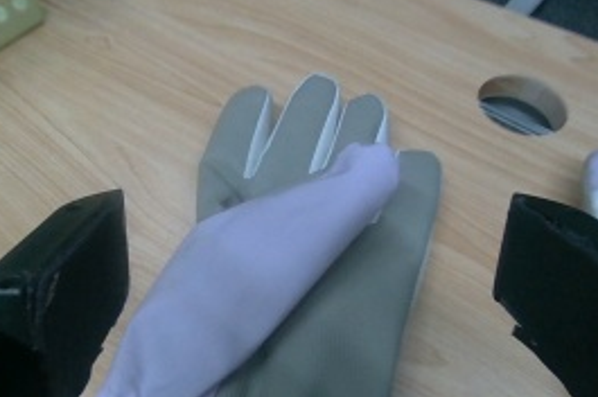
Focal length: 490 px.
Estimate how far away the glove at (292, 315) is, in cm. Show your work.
True size ≈ 9.2 cm
Opposite edges: (173, 258), (393, 363)
Apparent size = sqrt((393 - 173)^2 + (363 - 258)^2) = 244 px
Distance = focal length * true size / apparent size = 490 * 9.2 / 244 = 18.5 cm
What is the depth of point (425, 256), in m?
0.227
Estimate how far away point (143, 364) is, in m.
0.170
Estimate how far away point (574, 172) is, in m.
0.256
